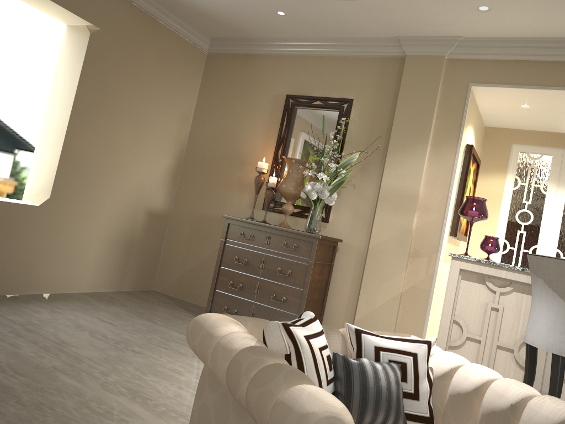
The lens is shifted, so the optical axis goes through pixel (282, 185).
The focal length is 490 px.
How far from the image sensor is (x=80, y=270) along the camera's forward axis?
371cm

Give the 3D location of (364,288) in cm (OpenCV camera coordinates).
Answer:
(59, 74, 352)

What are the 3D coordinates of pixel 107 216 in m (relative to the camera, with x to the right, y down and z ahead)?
(-1.38, 0.24, 3.87)

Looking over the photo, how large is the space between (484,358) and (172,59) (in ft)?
10.8

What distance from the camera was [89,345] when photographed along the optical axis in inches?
101

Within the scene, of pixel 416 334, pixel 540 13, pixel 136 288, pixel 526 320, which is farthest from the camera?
pixel 136 288

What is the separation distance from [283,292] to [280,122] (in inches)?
58.3

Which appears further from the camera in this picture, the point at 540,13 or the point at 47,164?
the point at 47,164

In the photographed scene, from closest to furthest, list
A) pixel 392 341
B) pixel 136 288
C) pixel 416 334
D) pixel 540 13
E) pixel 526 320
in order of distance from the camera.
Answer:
pixel 392 341, pixel 526 320, pixel 540 13, pixel 416 334, pixel 136 288

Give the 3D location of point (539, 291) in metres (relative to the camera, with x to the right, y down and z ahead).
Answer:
(1.17, 0.48, 2.23)

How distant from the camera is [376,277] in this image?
3490 mm

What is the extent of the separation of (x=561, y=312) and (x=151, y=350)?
205cm

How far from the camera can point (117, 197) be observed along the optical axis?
12.9 ft

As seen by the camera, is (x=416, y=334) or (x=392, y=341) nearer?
(x=392, y=341)

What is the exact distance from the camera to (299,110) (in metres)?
4.07

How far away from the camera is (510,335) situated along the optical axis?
2.74 m

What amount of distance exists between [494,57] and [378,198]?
4.15ft

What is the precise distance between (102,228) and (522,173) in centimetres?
354

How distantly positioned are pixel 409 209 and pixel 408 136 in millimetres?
537

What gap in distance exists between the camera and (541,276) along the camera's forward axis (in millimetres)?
2205

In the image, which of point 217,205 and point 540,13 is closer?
point 540,13

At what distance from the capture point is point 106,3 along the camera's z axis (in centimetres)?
357

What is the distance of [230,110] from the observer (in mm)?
4397
